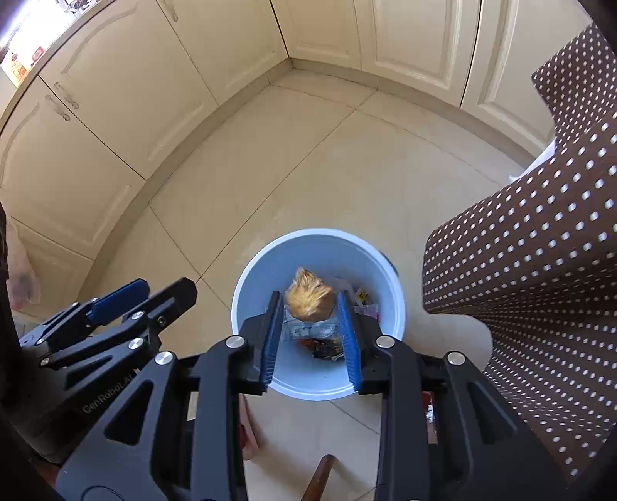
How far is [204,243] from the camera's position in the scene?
68.1 cm

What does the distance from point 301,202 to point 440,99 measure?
595 millimetres

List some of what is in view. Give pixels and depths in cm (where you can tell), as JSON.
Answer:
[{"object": "bin", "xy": [247, 278], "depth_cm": 33.9}, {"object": "dotted cloth", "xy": [540, 270]}, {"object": "crumpled orange-brown wad", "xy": [309, 303]}]

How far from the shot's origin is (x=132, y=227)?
792mm

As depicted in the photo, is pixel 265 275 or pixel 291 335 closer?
pixel 265 275

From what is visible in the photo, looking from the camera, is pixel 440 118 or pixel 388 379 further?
pixel 440 118

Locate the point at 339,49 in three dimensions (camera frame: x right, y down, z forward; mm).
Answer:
(114, -722, 700)

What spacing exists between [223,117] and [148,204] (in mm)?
481

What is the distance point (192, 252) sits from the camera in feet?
2.23

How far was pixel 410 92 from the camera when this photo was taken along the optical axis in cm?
69.3

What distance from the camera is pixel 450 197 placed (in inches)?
22.83

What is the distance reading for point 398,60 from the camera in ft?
1.94

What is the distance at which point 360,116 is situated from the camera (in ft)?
2.47

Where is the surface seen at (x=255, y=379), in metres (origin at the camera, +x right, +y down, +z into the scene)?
(-0.017, 0.045, 0.065)

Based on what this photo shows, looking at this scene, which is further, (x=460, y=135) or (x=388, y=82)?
(x=388, y=82)

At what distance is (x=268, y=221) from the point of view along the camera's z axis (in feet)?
2.18

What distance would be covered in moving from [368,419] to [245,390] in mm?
542

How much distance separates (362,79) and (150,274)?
3.591ft
